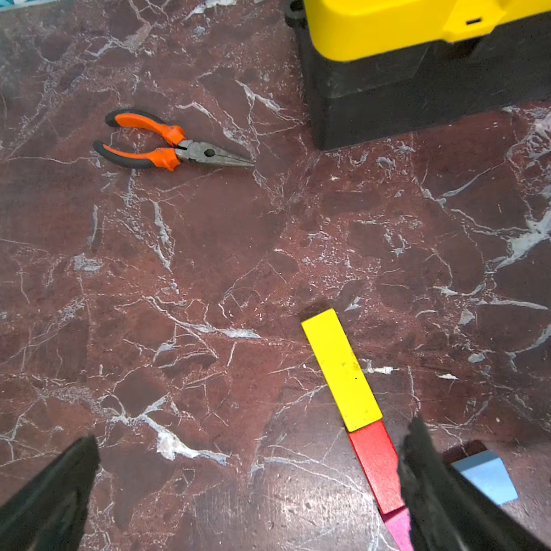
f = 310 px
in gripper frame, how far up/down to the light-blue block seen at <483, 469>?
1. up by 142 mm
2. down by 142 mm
2.
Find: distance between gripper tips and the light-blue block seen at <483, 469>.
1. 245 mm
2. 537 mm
1.
